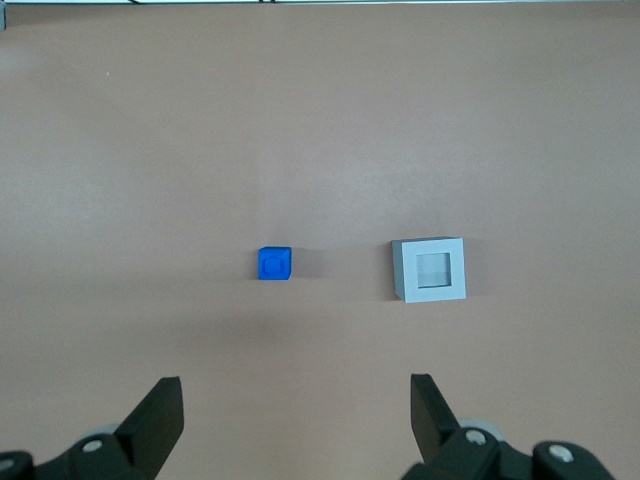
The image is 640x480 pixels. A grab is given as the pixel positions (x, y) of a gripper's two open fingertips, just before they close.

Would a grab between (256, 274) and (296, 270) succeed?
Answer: Yes

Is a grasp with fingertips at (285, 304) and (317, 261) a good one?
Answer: No

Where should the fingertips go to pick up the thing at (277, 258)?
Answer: [[254, 263], [296, 263]]

